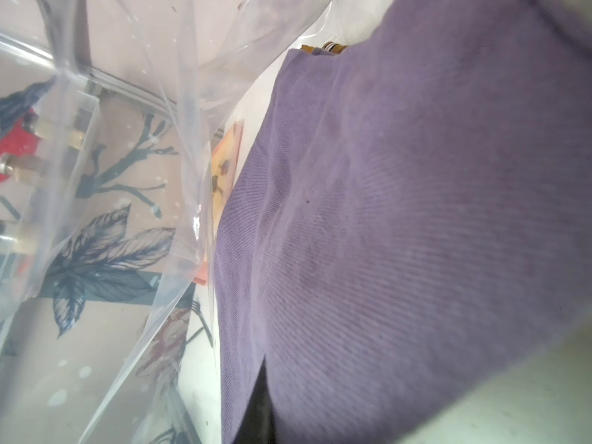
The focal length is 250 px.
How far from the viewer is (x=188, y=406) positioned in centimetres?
50.9

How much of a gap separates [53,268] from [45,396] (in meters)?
0.26

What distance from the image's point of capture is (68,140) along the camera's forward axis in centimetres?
54.6

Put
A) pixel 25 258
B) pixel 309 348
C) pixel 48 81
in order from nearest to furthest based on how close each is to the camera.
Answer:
pixel 309 348, pixel 25 258, pixel 48 81

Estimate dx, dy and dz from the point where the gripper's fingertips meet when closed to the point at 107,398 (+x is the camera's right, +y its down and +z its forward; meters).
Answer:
(-0.452, 0.345, 0.489)

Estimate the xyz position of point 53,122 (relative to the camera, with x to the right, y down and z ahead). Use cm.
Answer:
(-54.4, -20.8, 53.4)

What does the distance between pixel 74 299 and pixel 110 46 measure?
1.939 feet

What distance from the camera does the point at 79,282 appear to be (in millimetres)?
602

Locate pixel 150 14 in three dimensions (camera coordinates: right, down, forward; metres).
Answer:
(-0.320, -0.422, 0.527)

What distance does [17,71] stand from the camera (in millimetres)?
590

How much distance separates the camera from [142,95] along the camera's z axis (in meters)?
0.71

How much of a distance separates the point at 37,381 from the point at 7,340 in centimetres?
10.6

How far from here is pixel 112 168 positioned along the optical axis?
67.3 centimetres

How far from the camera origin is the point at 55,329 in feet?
1.86

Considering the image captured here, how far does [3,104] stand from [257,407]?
2.990 feet

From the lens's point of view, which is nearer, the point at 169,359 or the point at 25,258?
the point at 25,258

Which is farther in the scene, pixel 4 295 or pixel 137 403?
pixel 137 403

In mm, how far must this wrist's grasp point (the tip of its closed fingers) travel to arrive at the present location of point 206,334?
477

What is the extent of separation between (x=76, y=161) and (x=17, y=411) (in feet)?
1.70

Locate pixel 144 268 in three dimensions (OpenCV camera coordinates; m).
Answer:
(-0.426, 0.122, 0.682)

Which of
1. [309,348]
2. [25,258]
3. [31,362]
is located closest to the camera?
[309,348]

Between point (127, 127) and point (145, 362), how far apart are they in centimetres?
61.7

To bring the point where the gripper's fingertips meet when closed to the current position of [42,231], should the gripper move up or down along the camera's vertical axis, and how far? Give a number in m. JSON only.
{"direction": "up", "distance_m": 0.031}

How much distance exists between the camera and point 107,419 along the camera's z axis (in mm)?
595

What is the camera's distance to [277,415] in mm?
65

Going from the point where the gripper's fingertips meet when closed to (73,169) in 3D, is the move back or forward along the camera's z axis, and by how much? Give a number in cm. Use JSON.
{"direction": "forward", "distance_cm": 45.1}

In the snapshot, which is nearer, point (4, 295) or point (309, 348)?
point (309, 348)
